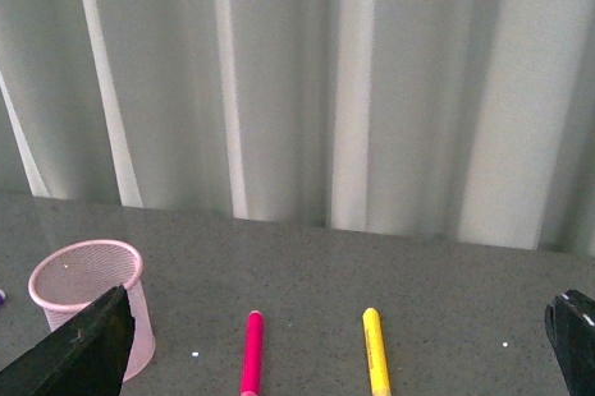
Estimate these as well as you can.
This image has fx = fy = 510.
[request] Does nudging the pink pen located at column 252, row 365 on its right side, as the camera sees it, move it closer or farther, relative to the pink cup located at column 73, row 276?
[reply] Closer.
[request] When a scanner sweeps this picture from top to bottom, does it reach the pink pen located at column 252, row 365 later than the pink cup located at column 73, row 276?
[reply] Yes.
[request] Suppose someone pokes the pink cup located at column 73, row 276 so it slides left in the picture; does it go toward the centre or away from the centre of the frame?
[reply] Away from the centre.
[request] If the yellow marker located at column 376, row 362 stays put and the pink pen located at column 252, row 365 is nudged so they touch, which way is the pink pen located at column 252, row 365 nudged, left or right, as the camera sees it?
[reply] Right.
